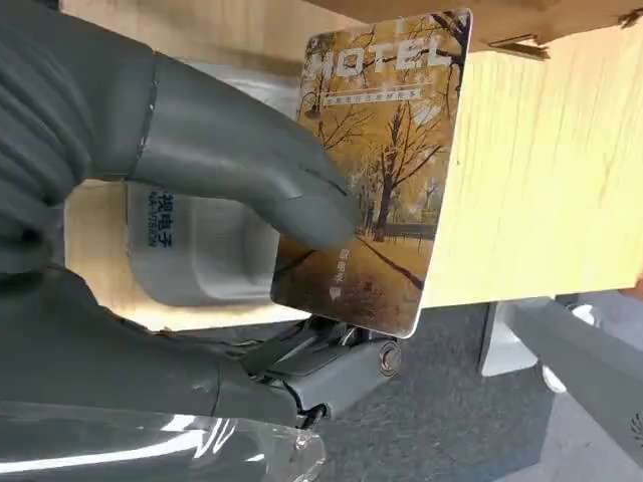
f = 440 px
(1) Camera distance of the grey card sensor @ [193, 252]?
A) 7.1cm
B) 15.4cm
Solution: B
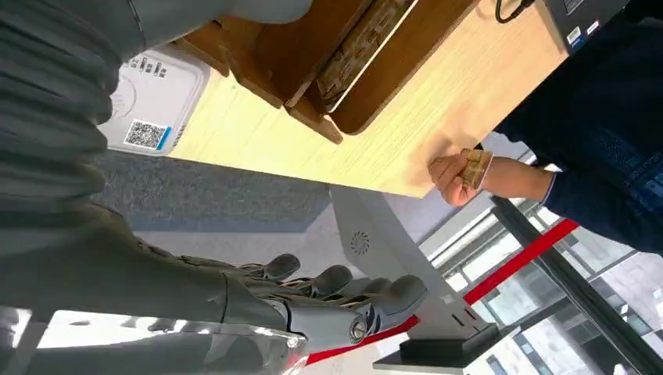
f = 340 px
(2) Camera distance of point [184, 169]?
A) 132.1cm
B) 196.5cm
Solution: A
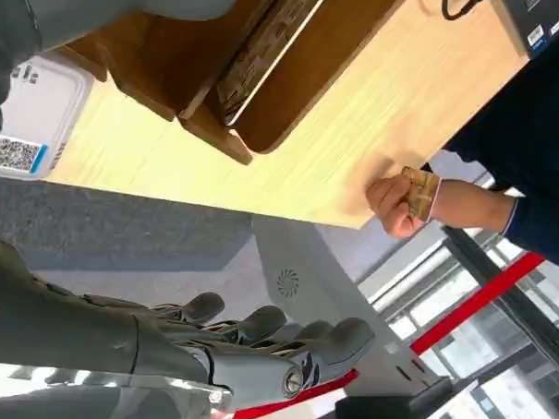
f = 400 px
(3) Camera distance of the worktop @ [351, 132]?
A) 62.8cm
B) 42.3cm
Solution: B
